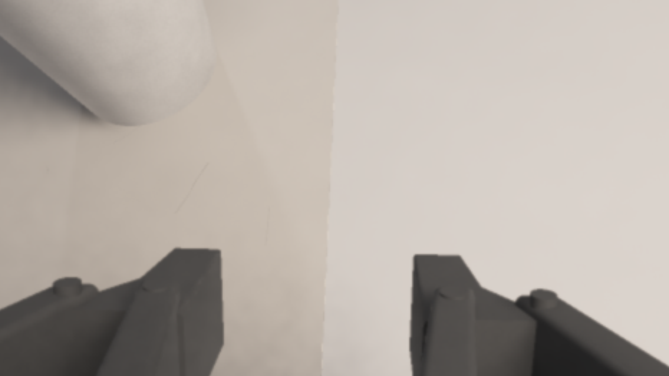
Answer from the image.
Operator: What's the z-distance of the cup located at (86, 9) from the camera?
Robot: Roughly 9 in.
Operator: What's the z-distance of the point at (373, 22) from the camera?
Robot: Roughly 12 in.
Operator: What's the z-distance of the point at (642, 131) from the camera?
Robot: Roughly 10 in.
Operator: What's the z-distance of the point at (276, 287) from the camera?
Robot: Roughly 10 in.
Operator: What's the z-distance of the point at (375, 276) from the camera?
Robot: Roughly 10 in.
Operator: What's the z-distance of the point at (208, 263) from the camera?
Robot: Roughly 5 in.
